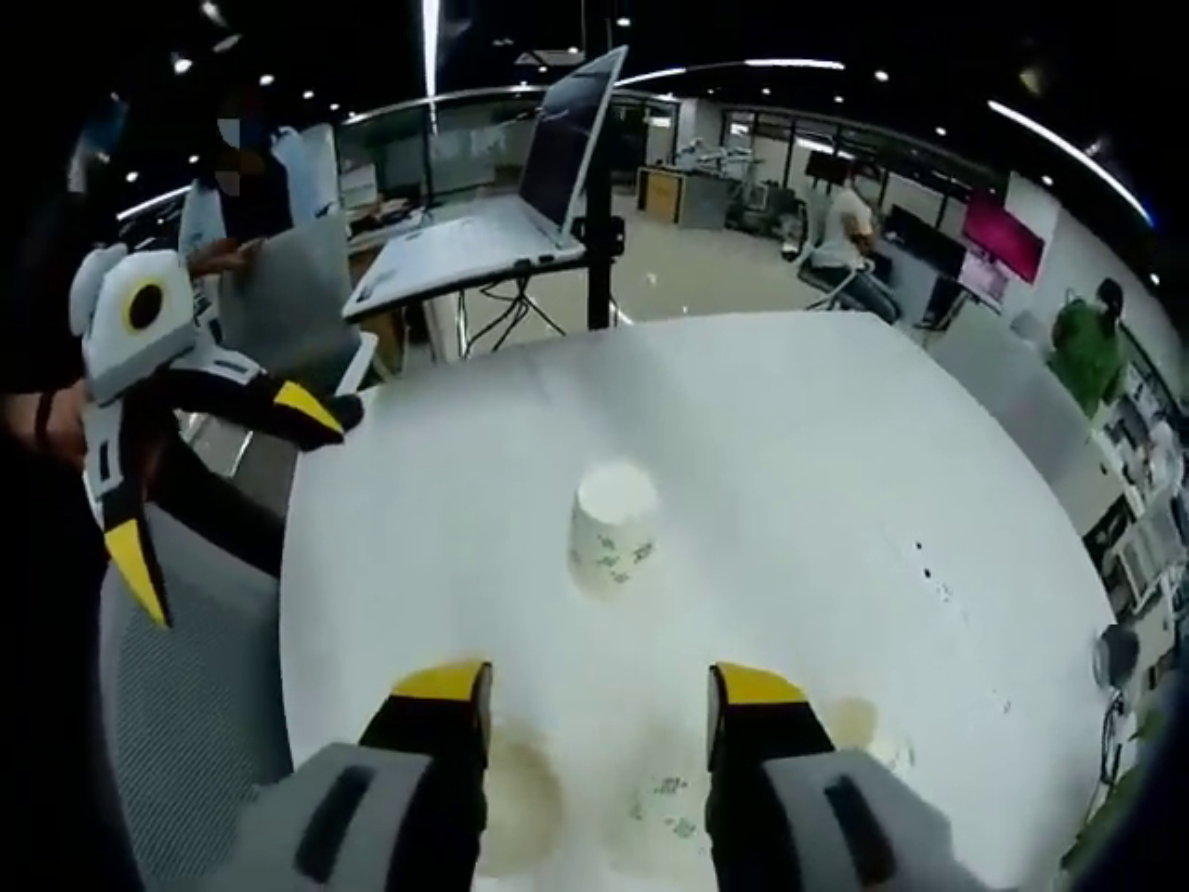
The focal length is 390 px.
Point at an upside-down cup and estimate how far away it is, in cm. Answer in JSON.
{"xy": [614, 528], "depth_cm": 23.6}
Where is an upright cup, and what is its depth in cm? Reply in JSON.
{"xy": [511, 803], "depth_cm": 18.1}
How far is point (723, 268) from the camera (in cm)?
292.4
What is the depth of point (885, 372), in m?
0.555
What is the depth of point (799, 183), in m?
3.298
